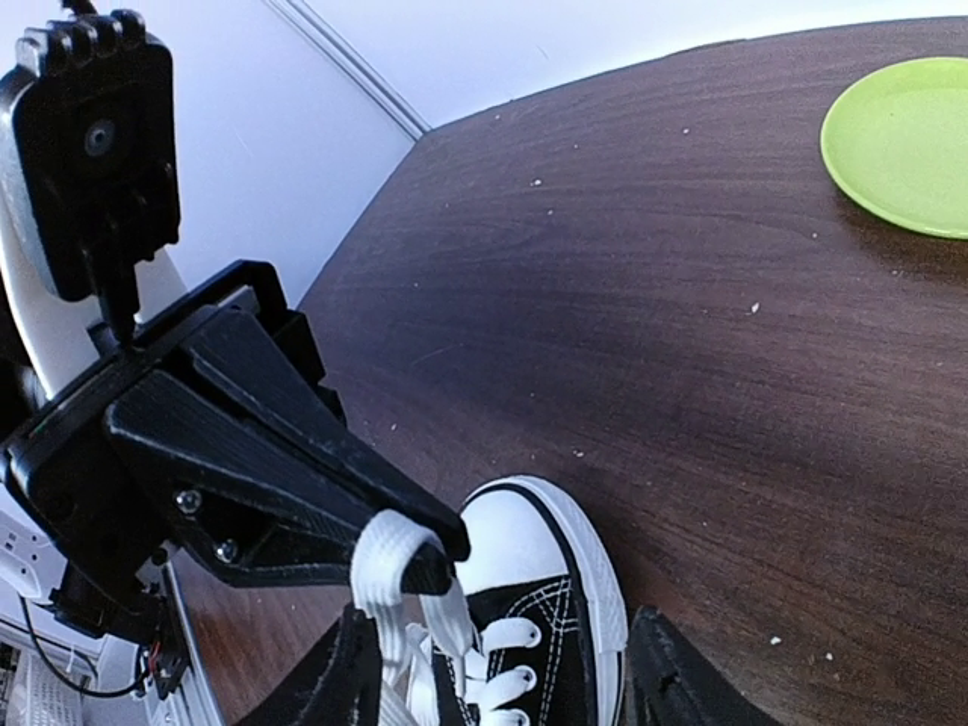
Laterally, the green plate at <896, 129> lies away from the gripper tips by 0.22 m to the right.
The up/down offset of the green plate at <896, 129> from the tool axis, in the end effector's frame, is 0.12 m up.
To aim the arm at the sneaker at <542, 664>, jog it 0.02 m to the right and 0.07 m down.
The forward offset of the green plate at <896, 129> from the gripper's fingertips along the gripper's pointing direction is 0.18 m.
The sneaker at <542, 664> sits 0.16 m from the camera.
